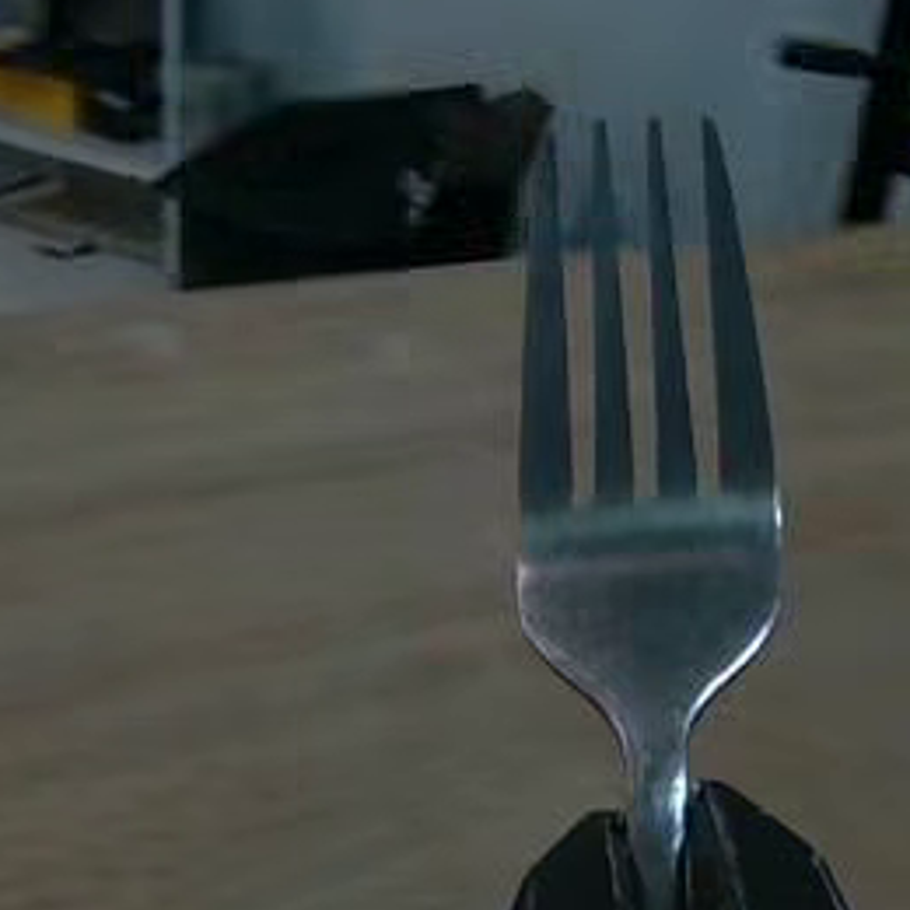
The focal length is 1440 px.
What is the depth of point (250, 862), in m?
0.305
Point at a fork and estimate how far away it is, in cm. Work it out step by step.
Position in the image: (649, 593)
Edge pixels: (519, 605), (775, 605)
Size in the image = 775 - 519 = 256 px
Actual size ~ 2.2 cm
Depth = focal length * actual size / size in the image = 1440 * 2.2 / 256 = 12.4 cm
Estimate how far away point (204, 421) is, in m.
0.462
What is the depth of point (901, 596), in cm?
41.5
